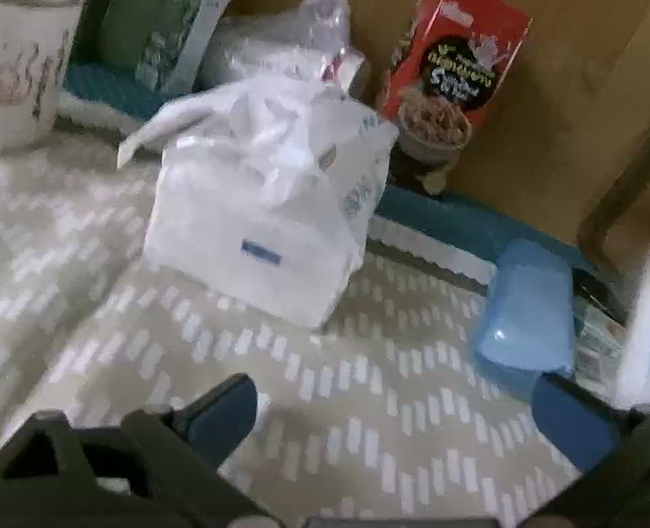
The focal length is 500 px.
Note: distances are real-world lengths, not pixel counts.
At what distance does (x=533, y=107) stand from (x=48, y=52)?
0.459 m

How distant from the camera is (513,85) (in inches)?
18.60

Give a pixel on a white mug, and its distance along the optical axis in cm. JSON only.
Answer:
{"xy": [1, 65], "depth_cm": 19.0}

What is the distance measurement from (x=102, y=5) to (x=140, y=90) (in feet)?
0.333

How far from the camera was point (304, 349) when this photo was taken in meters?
0.194

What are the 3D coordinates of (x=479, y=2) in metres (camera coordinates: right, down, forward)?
(0.116, -0.210, 0.346)

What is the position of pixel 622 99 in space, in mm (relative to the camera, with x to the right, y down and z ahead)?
(324, -186, 462)

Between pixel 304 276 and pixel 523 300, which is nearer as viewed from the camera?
pixel 304 276

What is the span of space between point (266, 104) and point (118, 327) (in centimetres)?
10.0

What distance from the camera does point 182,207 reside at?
18.9 cm

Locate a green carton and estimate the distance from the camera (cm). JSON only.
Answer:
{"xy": [188, 11], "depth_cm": 36.2}

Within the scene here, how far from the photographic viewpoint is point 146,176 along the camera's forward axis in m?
0.251

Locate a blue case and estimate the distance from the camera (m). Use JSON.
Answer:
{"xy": [524, 320], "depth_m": 0.213}

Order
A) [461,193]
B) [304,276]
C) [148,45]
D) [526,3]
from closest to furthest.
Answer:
[304,276], [148,45], [526,3], [461,193]

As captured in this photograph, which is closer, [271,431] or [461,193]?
[271,431]

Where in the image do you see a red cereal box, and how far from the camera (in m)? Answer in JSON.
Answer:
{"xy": [457, 65], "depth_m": 0.370}

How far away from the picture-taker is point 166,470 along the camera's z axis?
75 mm

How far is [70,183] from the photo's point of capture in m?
0.223

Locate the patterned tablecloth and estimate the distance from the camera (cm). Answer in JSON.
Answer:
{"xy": [54, 273], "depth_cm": 16.8}

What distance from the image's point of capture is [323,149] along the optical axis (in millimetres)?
196

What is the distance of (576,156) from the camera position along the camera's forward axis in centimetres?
50.3

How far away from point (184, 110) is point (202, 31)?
254mm
